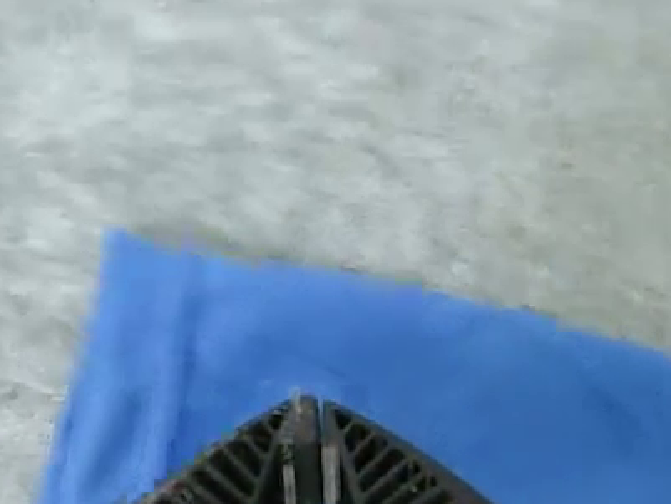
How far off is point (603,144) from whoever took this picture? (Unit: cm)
about 18.2 cm

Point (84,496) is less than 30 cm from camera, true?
yes

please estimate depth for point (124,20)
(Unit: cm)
about 16.8 cm

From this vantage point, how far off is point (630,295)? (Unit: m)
about 0.178 m

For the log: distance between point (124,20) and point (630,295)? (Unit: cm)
about 12.9 cm

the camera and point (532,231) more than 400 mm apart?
no

